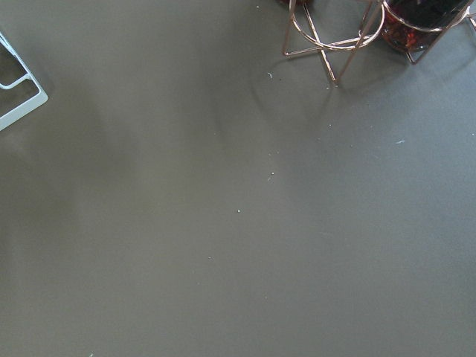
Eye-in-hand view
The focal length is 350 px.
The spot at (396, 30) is 2.6 cm above the table.
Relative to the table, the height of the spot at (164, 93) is 0.0 cm.
